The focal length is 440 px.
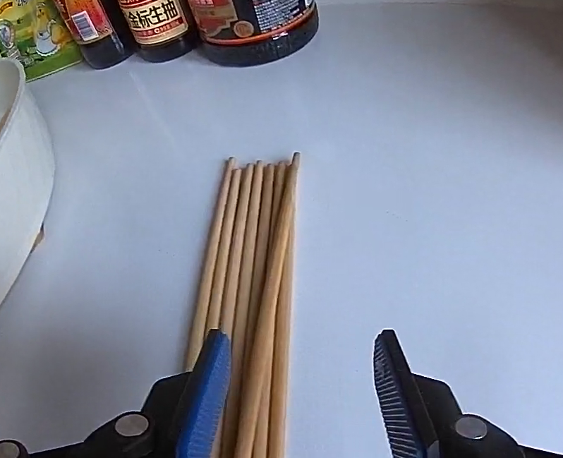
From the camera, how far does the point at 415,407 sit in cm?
8.2

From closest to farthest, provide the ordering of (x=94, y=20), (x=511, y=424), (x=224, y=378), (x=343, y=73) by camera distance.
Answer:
(x=224, y=378)
(x=511, y=424)
(x=343, y=73)
(x=94, y=20)

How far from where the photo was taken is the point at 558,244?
195mm

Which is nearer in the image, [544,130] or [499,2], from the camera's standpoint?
[544,130]

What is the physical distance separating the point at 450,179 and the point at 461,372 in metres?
0.110

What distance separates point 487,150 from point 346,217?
0.320 ft

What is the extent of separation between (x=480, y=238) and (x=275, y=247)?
0.347 ft

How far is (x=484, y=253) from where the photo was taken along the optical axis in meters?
0.202

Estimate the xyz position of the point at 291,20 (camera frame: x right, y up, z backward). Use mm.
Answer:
(6, 160, -305)

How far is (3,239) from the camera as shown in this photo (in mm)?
228

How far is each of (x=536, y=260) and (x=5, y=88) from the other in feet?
1.405

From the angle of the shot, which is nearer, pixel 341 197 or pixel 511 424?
pixel 511 424

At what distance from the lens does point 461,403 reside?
0.165 m

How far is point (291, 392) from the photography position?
185 millimetres

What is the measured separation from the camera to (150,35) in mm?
341

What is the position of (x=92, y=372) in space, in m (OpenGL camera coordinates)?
(-0.103, -0.076, -0.209)

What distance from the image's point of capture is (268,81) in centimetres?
31.5
